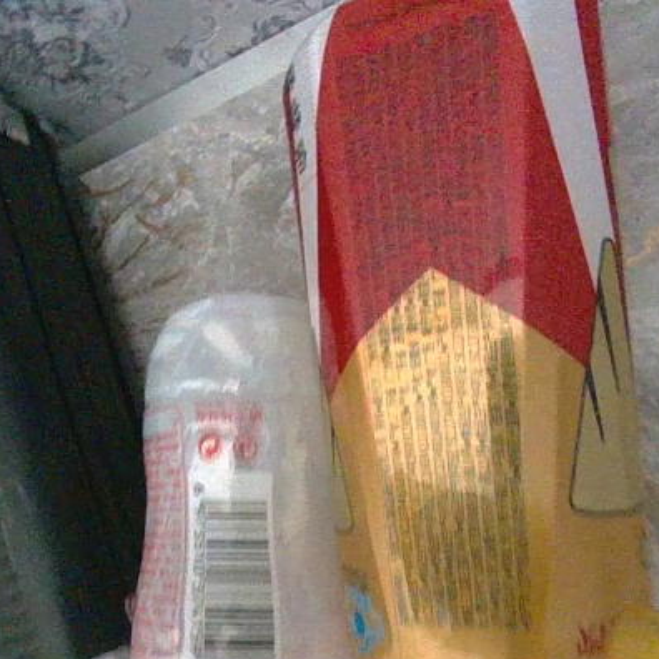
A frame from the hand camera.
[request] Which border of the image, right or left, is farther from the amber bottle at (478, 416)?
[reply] left
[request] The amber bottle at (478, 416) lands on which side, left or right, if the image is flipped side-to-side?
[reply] left
